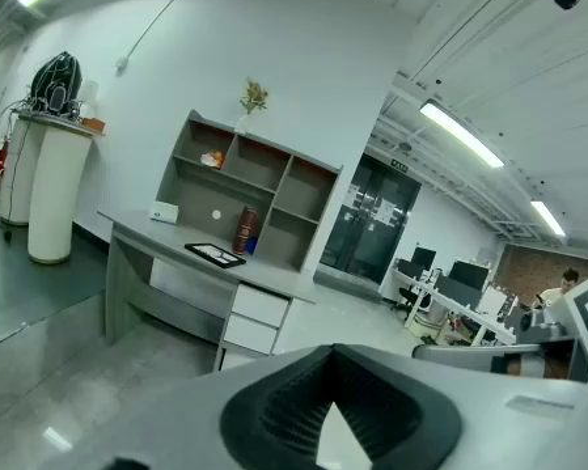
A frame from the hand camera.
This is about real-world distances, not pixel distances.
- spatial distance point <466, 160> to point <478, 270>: 1.74m
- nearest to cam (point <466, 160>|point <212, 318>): point <212, 318>
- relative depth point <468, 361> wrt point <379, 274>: -3.63m
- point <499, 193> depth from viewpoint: 2.36m
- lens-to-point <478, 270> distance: 1.76m
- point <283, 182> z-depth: 1.03m
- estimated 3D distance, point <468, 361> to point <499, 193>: 4.23m
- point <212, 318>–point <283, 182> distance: 0.82m
